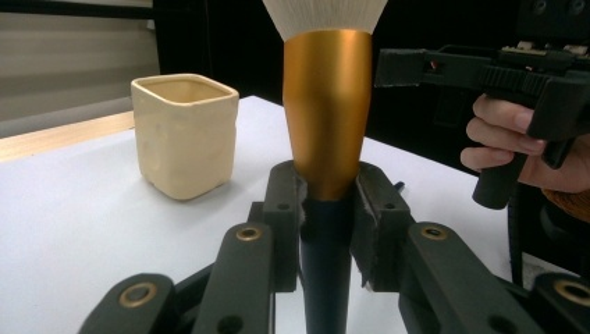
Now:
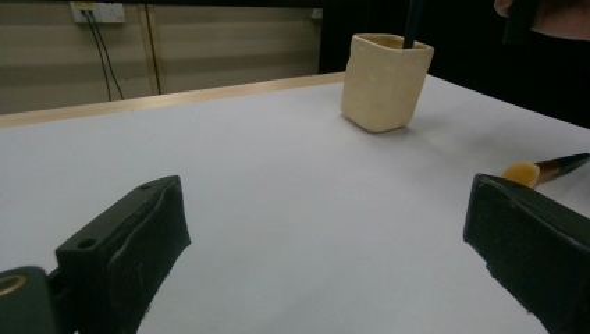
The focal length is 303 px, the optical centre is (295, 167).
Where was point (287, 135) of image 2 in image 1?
[42, 235]
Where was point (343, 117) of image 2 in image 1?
[145, 183]
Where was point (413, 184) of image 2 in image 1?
hidden
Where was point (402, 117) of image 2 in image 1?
[218, 175]
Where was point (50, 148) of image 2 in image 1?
out of view
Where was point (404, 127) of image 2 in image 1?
[226, 183]
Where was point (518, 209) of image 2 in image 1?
on the gripper
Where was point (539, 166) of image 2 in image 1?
hidden
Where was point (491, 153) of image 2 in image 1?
hidden
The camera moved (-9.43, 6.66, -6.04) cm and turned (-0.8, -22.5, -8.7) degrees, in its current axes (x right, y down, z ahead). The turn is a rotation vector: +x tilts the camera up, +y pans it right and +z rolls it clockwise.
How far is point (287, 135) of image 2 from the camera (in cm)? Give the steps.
In image 1: (42, 235)
Lens distortion: small
Corrected for the turn = (42, 235) rotated by (0.8, 22.5, 8.7) degrees = (195, 194)
Disparity in x = 195 - 287 = -92 px
Pixels from centre = 195 - 295 = -100 px
Depth = (focal length * move right - pixels from centre * move ahead) / disparity = (303 * (-9.43) - (-100) * (-6.04)) / (-92) = (-2857.29 - 604) / (-92) = -3461.29 / (-92) = 37.6 cm
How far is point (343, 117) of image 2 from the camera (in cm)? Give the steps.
In image 1: (145, 183)
Lens distortion: small
Corrected for the turn = (145, 183) rotated by (0.8, 22.5, 8.7) degrees = (274, 165)
Disparity in x = 274 - 343 = -69 px
Pixels from centre = 274 - 295 = -21 px
Depth = (focal length * move right - pixels from centre * move ahead) / disparity = (303 * (-9.43) - (-21) * (-6.04)) / (-69) = (-2857.29 - 126.84) / (-69) = -2984.13 / (-69) = 43.2 cm
